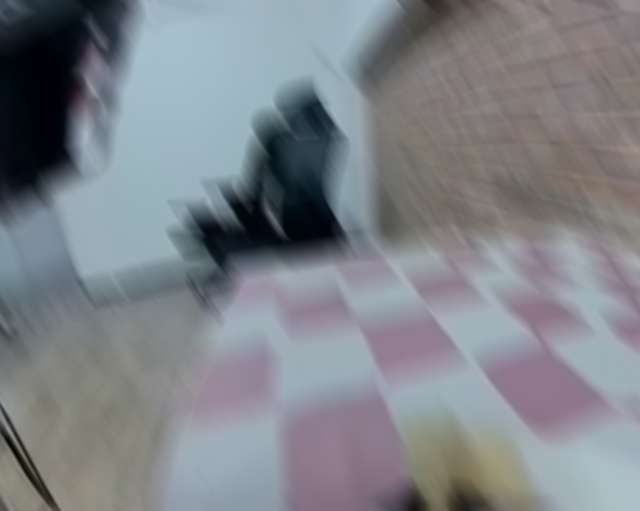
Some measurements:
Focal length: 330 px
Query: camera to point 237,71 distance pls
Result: Approx. 2645 mm
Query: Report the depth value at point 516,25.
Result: Approx. 669 mm
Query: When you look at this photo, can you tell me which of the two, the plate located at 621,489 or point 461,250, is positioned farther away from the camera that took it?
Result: Point 461,250
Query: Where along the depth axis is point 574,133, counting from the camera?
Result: Approx. 521 mm
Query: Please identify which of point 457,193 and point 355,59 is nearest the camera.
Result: Point 457,193
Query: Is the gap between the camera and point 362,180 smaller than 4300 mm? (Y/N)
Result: Y
